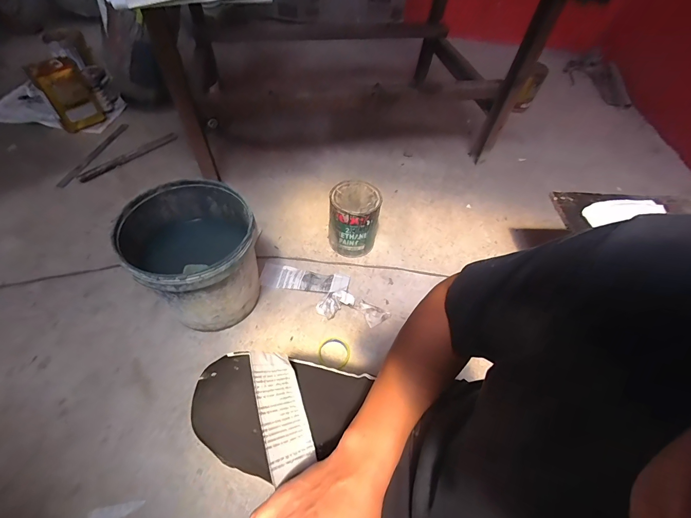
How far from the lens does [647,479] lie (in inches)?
3.72

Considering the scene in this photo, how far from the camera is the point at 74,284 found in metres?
0.98

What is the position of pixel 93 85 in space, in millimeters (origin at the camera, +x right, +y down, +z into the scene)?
(-1104, -761, 1440)

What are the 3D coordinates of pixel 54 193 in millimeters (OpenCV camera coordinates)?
(-1072, -239, 1208)

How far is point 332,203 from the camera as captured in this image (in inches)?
39.87

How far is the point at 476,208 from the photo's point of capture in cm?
133.8

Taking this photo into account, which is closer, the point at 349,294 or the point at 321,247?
the point at 349,294

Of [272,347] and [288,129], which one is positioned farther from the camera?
[288,129]

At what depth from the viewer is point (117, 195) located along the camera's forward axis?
1.27m

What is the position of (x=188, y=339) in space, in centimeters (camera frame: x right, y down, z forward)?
(-43.5, 22.4, 91.3)

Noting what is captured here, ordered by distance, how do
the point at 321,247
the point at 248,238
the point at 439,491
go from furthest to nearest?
the point at 321,247 → the point at 248,238 → the point at 439,491

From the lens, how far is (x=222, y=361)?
1.529 feet

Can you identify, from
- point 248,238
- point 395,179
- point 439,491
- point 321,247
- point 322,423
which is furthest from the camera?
point 395,179

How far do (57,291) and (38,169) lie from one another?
2.153 ft

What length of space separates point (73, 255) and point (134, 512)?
2.540 ft

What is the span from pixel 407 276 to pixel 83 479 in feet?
3.16

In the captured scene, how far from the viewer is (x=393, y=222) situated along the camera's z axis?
124.8 centimetres

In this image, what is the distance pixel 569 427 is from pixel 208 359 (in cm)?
85.8

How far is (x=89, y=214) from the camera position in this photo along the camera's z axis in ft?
3.67

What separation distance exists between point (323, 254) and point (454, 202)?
0.61m

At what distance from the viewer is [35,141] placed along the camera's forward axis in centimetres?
133.4

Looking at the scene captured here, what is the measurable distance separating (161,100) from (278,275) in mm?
977

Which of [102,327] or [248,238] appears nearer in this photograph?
[248,238]
